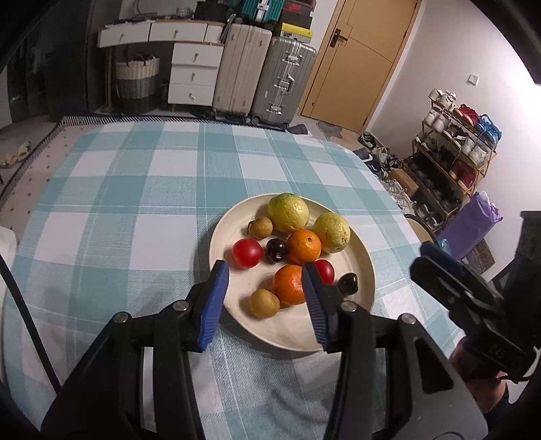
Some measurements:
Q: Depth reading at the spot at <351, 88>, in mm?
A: 1928 millimetres
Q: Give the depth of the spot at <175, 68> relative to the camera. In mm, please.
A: 1113 millimetres
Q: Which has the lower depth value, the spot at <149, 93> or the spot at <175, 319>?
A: the spot at <175, 319>
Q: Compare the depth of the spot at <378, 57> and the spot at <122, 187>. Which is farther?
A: the spot at <378, 57>
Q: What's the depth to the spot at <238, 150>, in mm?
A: 380 millimetres
